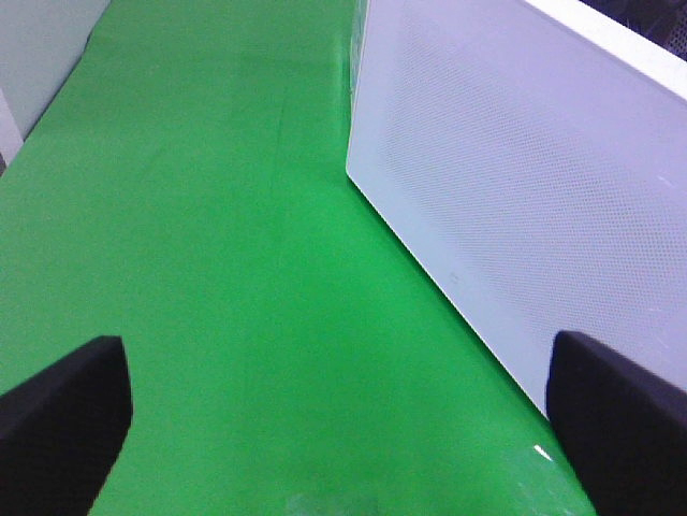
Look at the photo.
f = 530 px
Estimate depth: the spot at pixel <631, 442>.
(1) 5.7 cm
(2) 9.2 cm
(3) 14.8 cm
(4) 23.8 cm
2
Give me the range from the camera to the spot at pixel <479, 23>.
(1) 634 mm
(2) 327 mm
2
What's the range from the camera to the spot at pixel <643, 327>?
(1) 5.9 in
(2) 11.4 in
2
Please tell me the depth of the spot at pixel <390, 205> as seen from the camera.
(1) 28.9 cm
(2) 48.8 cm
2
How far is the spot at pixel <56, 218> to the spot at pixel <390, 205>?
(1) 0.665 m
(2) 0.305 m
2
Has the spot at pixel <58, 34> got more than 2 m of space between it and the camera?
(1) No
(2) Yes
1
